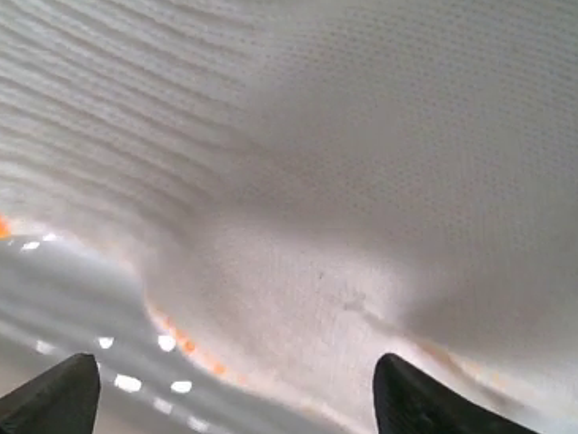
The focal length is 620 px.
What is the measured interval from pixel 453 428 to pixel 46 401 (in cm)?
6.9

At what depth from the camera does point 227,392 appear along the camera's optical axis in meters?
0.184

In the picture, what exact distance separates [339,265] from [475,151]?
4.0 cm

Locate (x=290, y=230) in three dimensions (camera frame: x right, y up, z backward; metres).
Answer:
(0.000, -0.003, -0.149)

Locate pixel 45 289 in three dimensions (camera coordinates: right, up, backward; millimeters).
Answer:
(-73, -21, -180)

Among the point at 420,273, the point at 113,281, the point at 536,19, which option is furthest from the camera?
the point at 113,281

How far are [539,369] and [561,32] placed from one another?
7.9 centimetres

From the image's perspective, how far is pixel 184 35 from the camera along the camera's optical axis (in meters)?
0.138

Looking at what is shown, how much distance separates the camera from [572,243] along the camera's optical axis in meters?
0.143

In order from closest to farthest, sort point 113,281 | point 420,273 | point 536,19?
point 536,19, point 420,273, point 113,281

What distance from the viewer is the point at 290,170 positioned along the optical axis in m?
0.145

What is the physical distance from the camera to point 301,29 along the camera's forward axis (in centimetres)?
13.5

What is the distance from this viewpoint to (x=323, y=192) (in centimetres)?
14.6

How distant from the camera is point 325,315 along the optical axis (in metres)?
0.155

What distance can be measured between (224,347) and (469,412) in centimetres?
7.5

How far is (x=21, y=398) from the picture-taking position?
4.04 inches

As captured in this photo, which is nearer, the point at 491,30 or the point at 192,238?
the point at 491,30

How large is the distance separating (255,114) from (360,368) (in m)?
0.069

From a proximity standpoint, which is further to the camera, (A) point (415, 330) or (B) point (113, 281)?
(B) point (113, 281)

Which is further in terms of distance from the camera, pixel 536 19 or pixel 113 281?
pixel 113 281

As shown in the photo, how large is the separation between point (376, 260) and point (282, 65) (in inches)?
1.96

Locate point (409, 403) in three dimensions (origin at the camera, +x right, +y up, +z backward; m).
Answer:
(0.023, -0.036, -0.118)

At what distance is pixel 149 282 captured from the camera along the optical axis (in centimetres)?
16.4
